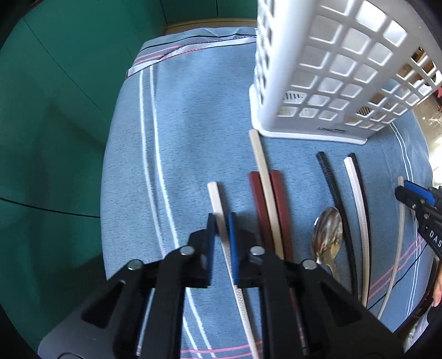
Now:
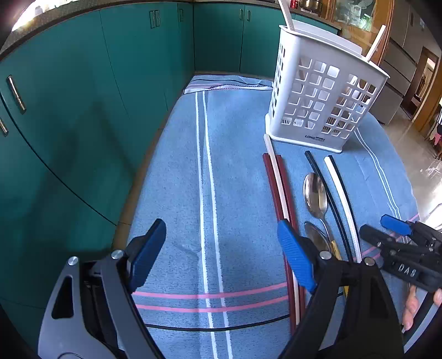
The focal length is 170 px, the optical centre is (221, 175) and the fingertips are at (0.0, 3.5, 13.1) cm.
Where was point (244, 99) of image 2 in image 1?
[212, 66]
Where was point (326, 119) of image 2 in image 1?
[358, 109]
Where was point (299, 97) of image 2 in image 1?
[316, 76]
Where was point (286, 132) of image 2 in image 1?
[287, 125]
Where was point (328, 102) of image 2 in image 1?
[369, 85]
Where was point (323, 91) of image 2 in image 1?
[366, 67]
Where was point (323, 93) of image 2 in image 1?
[365, 70]
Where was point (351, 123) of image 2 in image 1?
[393, 114]
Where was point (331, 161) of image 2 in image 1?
[354, 165]
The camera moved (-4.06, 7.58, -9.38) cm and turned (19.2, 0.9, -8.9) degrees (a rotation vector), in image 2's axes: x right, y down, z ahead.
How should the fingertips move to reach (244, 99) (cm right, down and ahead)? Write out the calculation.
In image 1: (212, 66)
Lens distortion: too large to triangulate
Depth ≈ 29.1 cm
Right of the camera ≈ 4.3 cm
Down from the camera ≈ -14.0 cm
Offset = (right, down, depth) - fingertips = (4.3, -14.0, 29.1) - (0.0, 3.5, 13.1) = (4.3, -17.5, 16.0) cm
Would the fingertips close on that exact spot? no
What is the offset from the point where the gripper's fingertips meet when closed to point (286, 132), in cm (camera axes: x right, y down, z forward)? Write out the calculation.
In image 1: (287, 125)
Lens distortion: small
Without the rotation = (287, 125) rotated by (-19.2, -0.9, 8.9) degrees = (284, 193)
Disparity in y = 193 - 132 = 61 px
Pixels from centre = 193 - 175 = 18 px
Depth = (focal length × move down - pixels from centre × move ahead) / disparity = (170 × 7.58 - 18 × (-9.38)) / 61 = (1288.6 - (-168.84)) / 61 = 1457.44 / 61 = 23.9 cm
Right of the camera ≈ 9.9 cm
Down from the camera ≈ -6.5 cm
Offset = (right, down, depth) - fingertips = (9.9, -6.5, 23.9) - (0.0, 3.5, 13.1) = (9.9, -10.0, 10.8) cm
Would the fingertips close on that exact spot? no
